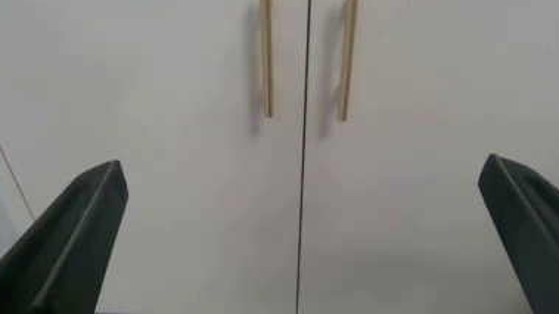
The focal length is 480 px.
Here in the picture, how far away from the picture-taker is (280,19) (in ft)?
1.468

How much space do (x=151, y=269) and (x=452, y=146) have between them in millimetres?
450

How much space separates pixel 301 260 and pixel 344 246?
65 millimetres

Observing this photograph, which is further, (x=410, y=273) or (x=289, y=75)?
(x=410, y=273)

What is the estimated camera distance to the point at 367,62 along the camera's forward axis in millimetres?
467

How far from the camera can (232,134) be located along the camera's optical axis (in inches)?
20.89

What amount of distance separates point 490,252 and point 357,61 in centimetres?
34.1

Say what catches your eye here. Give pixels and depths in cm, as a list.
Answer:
- cabinet doors (313, 143): 53.1 cm

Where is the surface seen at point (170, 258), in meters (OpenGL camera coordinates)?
(-0.157, -0.146, -0.677)

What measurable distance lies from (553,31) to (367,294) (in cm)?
42.6

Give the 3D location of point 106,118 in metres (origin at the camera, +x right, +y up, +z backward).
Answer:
(-0.190, 0.042, -0.529)

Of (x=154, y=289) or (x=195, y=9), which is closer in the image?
(x=195, y=9)

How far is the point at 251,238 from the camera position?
638mm

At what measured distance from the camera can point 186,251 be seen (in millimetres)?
665

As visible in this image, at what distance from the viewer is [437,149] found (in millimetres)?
528

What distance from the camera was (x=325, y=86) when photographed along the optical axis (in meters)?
0.485

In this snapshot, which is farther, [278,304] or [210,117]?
[278,304]

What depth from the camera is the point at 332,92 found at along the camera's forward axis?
1.606 feet
